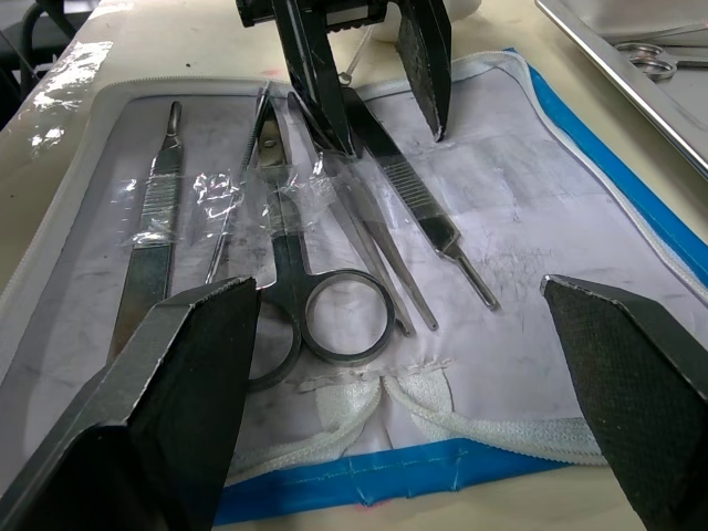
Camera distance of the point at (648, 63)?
approximately 7.5in
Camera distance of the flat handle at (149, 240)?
approximately 4.6in
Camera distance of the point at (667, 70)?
approximately 7.2in
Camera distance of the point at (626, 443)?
approximately 2.8in
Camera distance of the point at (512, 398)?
approximately 3.6in
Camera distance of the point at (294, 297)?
approximately 4.1in
